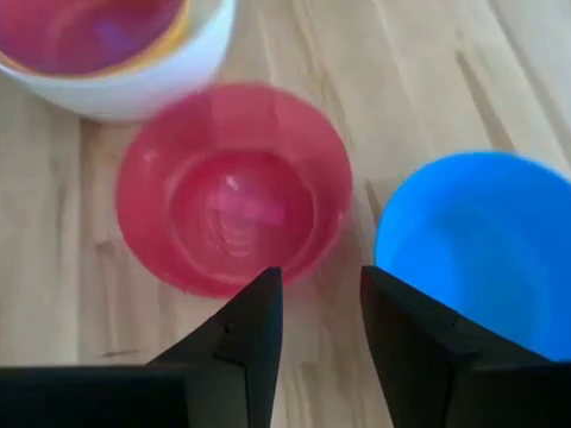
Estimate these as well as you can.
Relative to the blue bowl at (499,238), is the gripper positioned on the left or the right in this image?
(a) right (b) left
b

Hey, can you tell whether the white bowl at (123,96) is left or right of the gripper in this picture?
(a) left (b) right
a

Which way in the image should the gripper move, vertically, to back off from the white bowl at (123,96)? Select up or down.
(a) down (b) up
a

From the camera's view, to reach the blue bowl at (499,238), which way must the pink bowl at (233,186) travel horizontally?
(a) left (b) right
b

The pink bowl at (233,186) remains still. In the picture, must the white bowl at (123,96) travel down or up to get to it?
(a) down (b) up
a

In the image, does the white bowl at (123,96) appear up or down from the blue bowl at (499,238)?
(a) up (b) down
a

